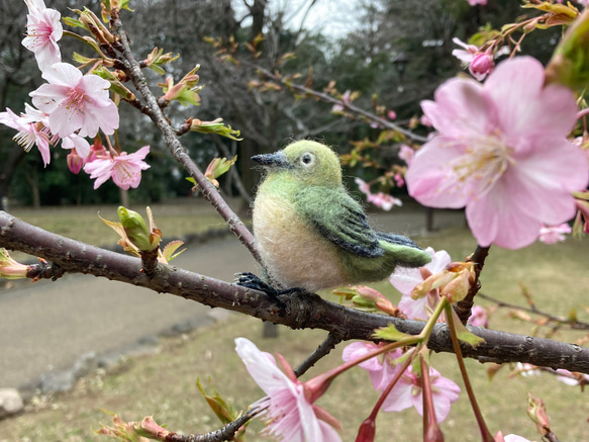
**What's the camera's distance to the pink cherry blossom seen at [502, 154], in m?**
0.109 metres.

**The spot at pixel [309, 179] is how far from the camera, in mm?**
177 millimetres.

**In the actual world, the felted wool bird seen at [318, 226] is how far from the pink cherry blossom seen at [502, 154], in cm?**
6.9 centimetres.

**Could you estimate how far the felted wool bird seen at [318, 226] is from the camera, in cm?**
16.6 centimetres.

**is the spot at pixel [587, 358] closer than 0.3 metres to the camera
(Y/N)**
Y.

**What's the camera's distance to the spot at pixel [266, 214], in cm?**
17.0 centimetres.

